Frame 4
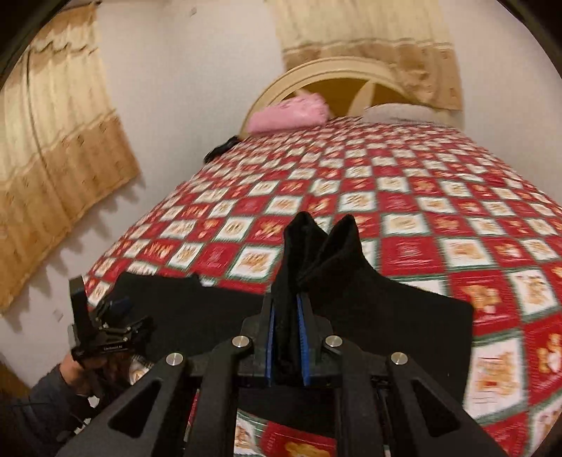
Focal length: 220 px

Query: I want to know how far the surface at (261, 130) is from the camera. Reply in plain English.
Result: The camera sees the surface at (261, 130) at a depth of 1391 millimeters.
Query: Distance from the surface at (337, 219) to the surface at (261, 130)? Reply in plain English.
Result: Measured in 3D, the distance from the surface at (261, 130) to the surface at (337, 219) is 1261 millimeters.
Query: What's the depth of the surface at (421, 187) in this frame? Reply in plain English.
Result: From the lens, the surface at (421, 187) is about 445 millimeters away.
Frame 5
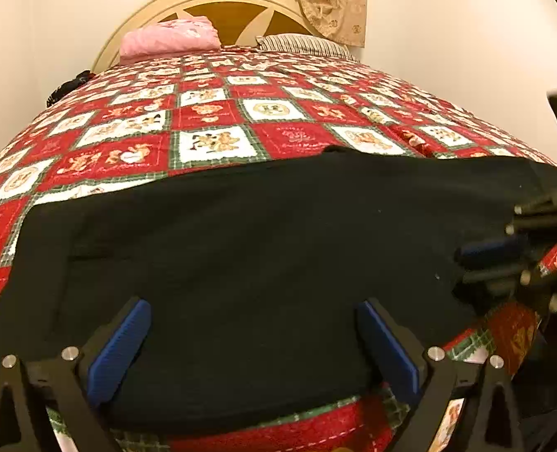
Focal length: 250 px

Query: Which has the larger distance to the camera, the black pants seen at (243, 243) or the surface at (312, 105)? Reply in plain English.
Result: Ranking the black pants seen at (243, 243) and the surface at (312, 105) by depth, the farther comes out as the surface at (312, 105).
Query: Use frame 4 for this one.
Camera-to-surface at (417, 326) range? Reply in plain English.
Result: The camera sees the surface at (417, 326) at a depth of 169 millimeters.
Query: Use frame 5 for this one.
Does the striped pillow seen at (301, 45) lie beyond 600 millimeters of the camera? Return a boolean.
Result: True
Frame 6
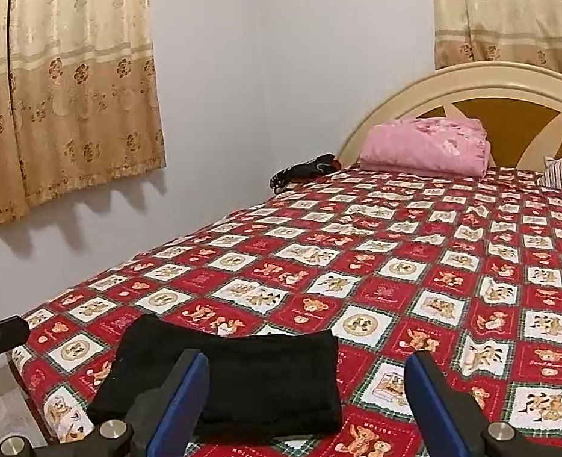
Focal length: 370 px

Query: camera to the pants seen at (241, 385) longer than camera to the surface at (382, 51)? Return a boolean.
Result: False
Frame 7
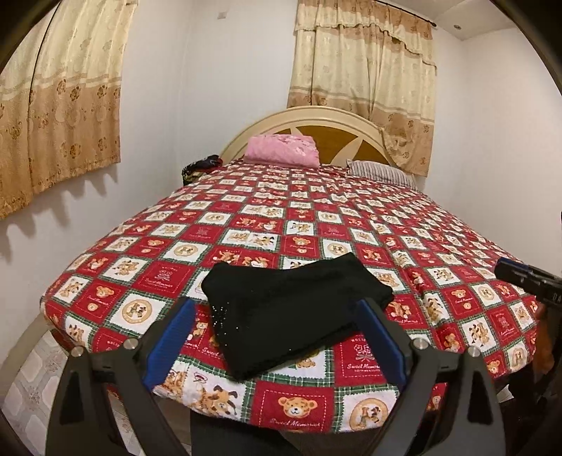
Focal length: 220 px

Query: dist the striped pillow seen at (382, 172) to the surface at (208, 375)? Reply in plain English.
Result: Going straight from the striped pillow seen at (382, 172) to the surface at (208, 375) covers 1729 millimeters.
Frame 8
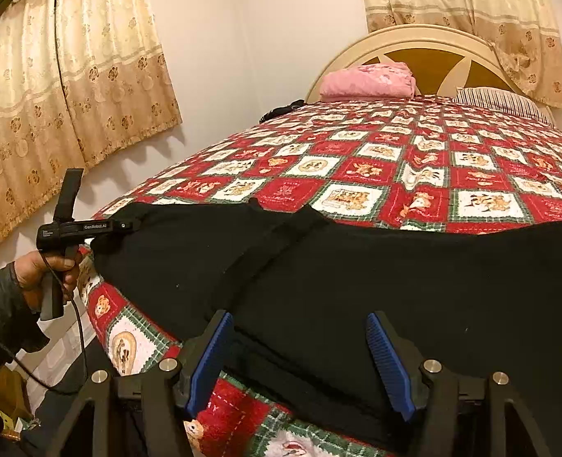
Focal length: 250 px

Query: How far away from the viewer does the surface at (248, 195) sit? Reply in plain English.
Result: The surface at (248, 195) is at a depth of 368 millimeters.
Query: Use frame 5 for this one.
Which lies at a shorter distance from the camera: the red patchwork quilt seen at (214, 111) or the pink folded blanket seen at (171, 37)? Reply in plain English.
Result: From the camera's viewpoint, the closer of the red patchwork quilt seen at (214, 111) and the pink folded blanket seen at (171, 37) is the red patchwork quilt.
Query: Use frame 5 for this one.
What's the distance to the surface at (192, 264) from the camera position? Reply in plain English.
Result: The camera is separated from the surface at (192, 264) by 115 millimeters.
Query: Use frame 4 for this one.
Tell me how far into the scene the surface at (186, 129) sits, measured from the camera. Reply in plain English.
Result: The camera is separated from the surface at (186, 129) by 1804 millimeters.
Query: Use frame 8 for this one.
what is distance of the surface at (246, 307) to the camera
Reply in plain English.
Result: The z-distance from the camera to the surface at (246, 307) is 149 millimeters.
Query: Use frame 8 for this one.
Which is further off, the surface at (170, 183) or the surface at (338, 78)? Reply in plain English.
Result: Between the surface at (338, 78) and the surface at (170, 183), the one that lies farther from the camera is the surface at (338, 78).
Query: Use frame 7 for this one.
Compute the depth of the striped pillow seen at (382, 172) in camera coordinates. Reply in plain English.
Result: Measured from the camera, the striped pillow seen at (382, 172) is 1489 millimeters away.
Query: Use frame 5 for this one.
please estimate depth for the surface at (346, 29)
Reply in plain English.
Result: Along the camera's viewing axis, the surface at (346, 29) is 1448 millimeters out.
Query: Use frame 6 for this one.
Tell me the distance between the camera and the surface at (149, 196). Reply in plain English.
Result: Relative to the camera, the surface at (149, 196) sits at a depth of 1694 millimeters.
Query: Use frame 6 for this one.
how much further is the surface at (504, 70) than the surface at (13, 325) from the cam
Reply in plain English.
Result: Measured from the camera, the surface at (504, 70) sits behind the surface at (13, 325) by 1257 millimeters.
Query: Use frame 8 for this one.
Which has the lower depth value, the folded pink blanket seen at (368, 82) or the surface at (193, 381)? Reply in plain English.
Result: Measured from the camera, the closer of the folded pink blanket seen at (368, 82) and the surface at (193, 381) is the surface at (193, 381).
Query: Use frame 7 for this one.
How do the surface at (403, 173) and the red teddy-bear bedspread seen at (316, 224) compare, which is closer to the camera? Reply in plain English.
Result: From the camera's viewpoint, the closer of the surface at (403, 173) and the red teddy-bear bedspread seen at (316, 224) is the red teddy-bear bedspread seen at (316, 224).
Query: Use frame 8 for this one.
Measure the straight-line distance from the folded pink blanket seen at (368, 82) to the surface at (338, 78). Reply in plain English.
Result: Going straight from the folded pink blanket seen at (368, 82) to the surface at (338, 78) covers 195 millimeters.
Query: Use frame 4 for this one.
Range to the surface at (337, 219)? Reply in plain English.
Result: The image puts the surface at (337, 219) at a depth of 417 millimeters.
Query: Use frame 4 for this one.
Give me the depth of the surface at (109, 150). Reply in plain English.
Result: By my estimate, the surface at (109, 150) is 1053 millimeters from the camera.
